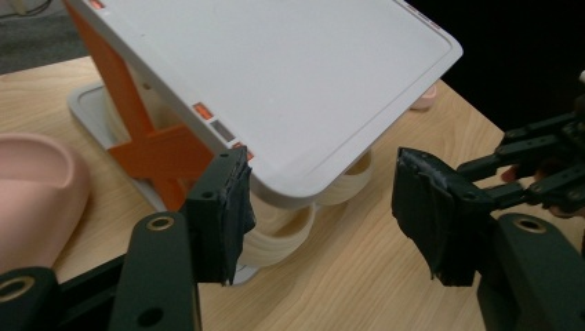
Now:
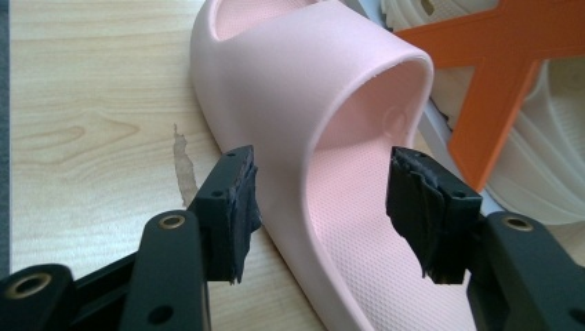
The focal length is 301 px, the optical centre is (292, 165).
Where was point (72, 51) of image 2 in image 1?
out of view
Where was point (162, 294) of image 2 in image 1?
on the gripper
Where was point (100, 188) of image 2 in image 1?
out of view
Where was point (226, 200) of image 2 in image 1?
on the gripper
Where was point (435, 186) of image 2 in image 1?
on the gripper
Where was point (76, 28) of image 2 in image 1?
out of view
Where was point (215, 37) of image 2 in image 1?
out of view
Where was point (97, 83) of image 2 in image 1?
out of view
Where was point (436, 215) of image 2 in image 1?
on the gripper
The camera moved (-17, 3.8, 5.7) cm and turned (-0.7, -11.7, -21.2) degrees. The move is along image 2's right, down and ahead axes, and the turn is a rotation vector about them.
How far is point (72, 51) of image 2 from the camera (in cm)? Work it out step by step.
In image 1: out of view, so can't triangulate
Depth by eye: about 16.9 cm
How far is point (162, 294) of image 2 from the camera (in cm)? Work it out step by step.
In image 1: it moves with the camera, so can't triangulate
Depth by eye: about 5.0 cm
